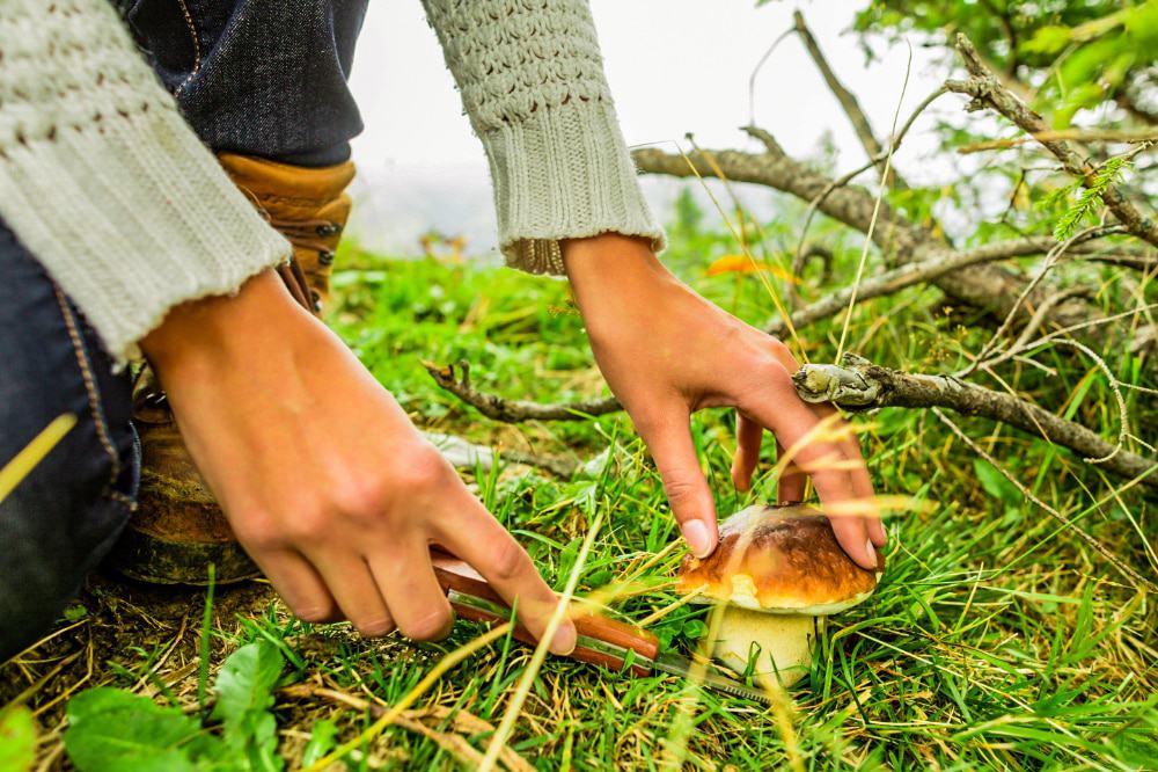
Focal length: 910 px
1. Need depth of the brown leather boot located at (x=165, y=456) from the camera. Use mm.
430 millimeters, roughly.
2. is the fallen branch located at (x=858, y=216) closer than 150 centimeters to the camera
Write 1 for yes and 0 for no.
1
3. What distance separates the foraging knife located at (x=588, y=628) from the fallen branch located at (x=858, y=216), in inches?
roughly 17.4 inches
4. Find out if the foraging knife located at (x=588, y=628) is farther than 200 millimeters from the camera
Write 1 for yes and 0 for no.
1
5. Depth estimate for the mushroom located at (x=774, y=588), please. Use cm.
The depth is 38.7 centimeters.
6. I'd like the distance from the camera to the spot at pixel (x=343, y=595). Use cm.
Around 32.6 centimeters.
